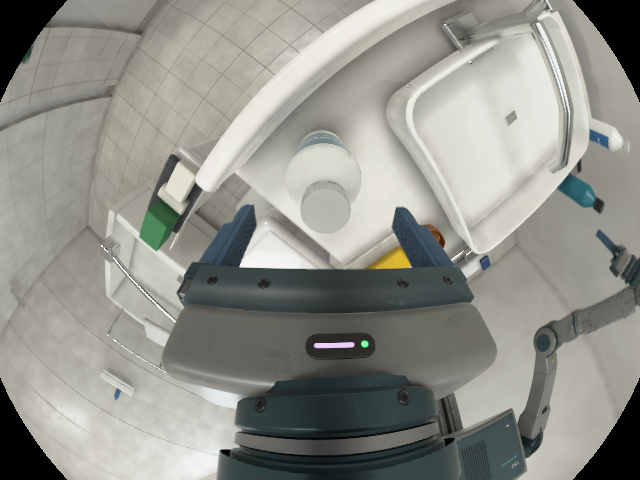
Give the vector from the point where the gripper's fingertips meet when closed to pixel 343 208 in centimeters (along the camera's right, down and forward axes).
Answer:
(1.1, -0.2, -2.5)

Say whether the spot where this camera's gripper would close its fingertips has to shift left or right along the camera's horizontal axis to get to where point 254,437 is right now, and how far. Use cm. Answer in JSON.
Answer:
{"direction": "left", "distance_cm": 1.9}

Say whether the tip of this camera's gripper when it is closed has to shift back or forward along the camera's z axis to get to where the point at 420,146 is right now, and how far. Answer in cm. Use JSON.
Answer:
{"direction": "forward", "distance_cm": 6.8}

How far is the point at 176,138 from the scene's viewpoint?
1.010m

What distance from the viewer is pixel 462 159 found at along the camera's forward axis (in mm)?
309

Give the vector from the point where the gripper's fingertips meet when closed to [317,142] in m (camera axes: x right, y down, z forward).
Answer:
(-0.007, -0.071, 0.017)

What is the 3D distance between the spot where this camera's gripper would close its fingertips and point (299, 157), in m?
0.057

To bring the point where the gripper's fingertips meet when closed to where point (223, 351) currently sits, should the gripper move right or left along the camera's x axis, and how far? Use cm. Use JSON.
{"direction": "left", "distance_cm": 3.1}

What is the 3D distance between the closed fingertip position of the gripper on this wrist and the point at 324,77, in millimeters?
177

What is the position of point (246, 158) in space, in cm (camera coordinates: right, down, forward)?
(-10.5, -11.7, 27.2)

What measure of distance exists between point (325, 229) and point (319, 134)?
0.152 metres

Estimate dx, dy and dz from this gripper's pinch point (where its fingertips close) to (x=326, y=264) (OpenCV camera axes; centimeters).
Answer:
(2.7, 13.6, 83.2)

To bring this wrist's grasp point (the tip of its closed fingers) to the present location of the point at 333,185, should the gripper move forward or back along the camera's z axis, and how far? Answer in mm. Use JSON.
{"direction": "back", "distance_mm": 26}

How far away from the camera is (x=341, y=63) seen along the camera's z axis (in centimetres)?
18.5

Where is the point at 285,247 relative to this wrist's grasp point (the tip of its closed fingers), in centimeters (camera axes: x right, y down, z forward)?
(-15.2, 5.1, 72.9)

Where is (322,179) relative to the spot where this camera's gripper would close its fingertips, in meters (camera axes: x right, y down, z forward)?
(-0.002, -0.026, -0.010)

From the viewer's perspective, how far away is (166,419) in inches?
40.25

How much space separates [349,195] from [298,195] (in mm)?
43

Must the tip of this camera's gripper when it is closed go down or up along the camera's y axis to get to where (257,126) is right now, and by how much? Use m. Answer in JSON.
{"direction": "up", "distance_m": 0.090}

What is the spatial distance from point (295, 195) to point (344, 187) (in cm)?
4.4
